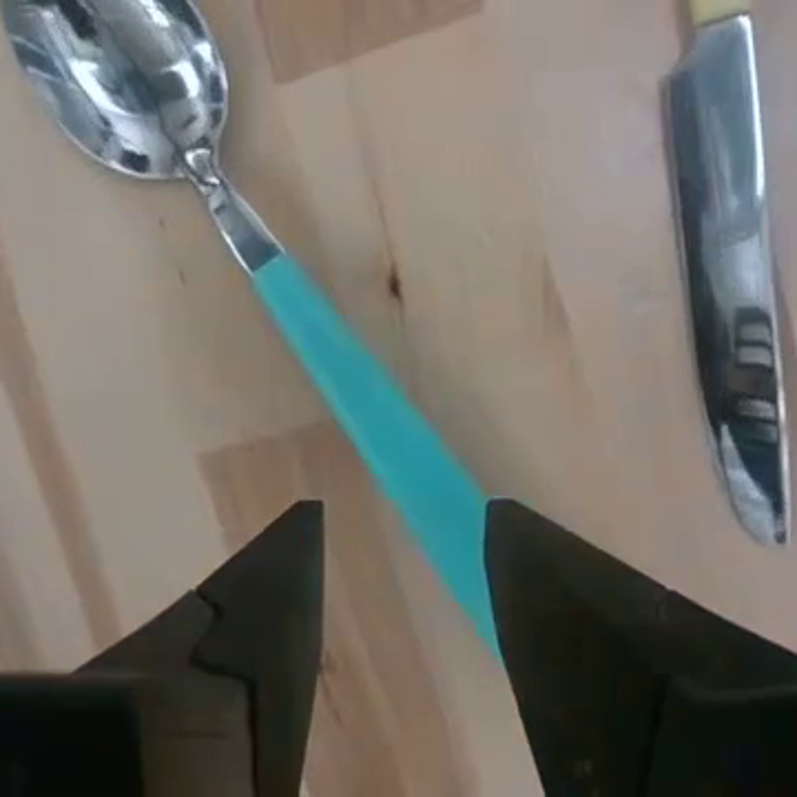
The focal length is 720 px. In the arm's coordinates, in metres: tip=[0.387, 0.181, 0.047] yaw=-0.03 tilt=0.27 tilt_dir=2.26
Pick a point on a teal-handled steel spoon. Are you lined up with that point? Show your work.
Teal-handled steel spoon: at (293, 313)
Where the gripper would land: (422, 464)
Error right in the image ≈ -0.027 m
Error up in the image ≈ 0.030 m
Image right, in the arm's axes = (cos(yaw), sin(yaw)) = (cos(-0.03), sin(-0.03)) = (1.000, -0.030)
Image up, in the arm's axes = (-sin(yaw), cos(yaw)) = (0.030, 1.000)
Move = error right × image right + error up × image up = -0.027 × (1.000, -0.030) + 0.030 × (0.030, 1.000) = (-0.026, 0.031) m
Goal = tip + move = (0.387, 0.181) + (-0.026, 0.031) = (0.361, 0.212) m
Length of the move = √((-0.026)² + 0.031²) = 0.040 m
Lined up (within 0.02 m)? 0.040 ≥ 0.02, so no
